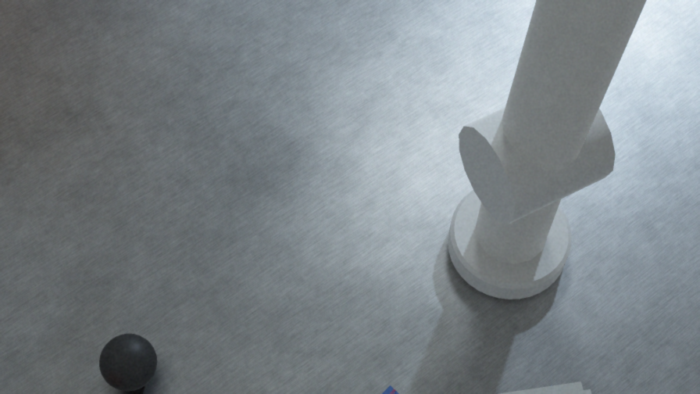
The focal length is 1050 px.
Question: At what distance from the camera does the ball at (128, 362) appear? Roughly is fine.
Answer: 1.02 metres

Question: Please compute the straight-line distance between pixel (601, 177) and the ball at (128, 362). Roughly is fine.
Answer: 0.48 metres

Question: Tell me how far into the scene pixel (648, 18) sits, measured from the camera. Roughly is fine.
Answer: 1.29 metres

